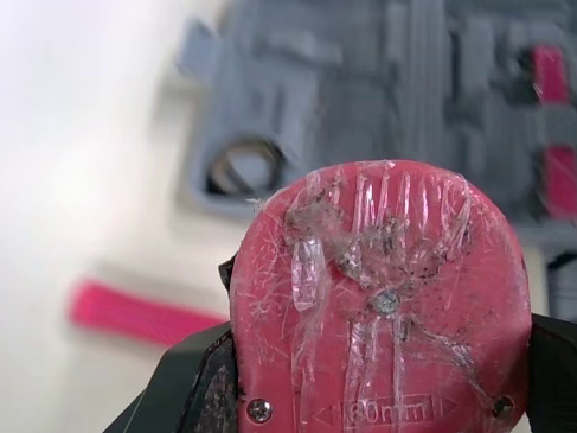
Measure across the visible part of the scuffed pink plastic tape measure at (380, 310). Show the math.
Real size ≈ 5.8 cm
Edges: (232, 319), (528, 302)
Apparent size = √((528 − 232)² + (319 − 302)²) = 296 px
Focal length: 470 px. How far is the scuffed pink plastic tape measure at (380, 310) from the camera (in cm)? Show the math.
Depth = focal length × real size / apparent size = 470 × 5.8 / 296 = 9.2 cm
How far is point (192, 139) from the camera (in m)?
0.265
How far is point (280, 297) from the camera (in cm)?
9.0
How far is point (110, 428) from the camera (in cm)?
6.5
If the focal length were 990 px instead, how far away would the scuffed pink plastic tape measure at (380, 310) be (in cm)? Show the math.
Depth = focal length × real size / apparent size = 990 × 5.8 / 296 = 19.4 cm
